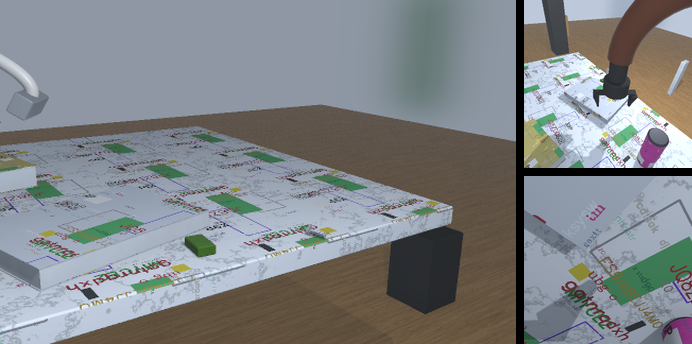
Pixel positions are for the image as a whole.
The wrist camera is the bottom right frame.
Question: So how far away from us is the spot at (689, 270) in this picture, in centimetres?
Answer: Seen from the camera, the spot at (689, 270) lies at a depth of 21 centimetres.

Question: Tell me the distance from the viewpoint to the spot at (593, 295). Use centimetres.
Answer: The depth of the spot at (593, 295) is 23 centimetres.

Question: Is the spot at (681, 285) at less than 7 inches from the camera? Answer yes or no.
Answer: No

